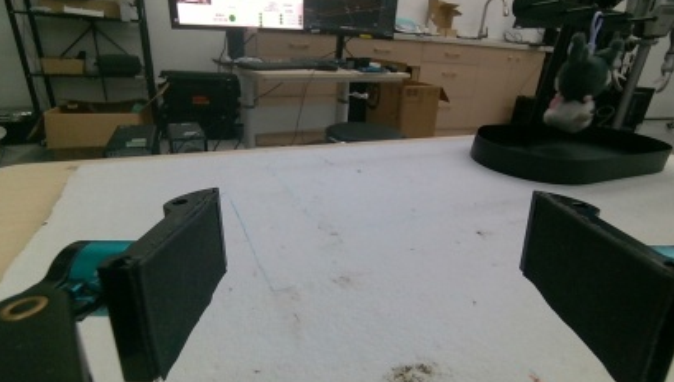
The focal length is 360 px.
| camera range gap the spot at pixel (x=422, y=104) over the spot at pixel (x=312, y=73) | 0.81 metres |
| estimated depth of the spot at pixel (x=37, y=116) | 2.44 metres |
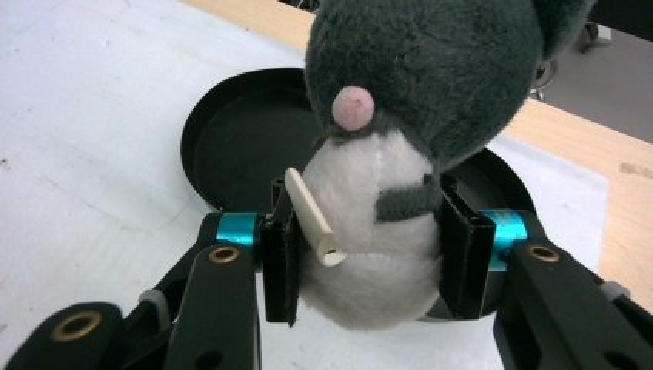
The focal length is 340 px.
| camera range gap the spot at pixel (x=227, y=185) over the spot at pixel (x=404, y=128) | 0.21 metres |
| estimated depth of the spot at pixel (x=259, y=165) | 0.29 metres |
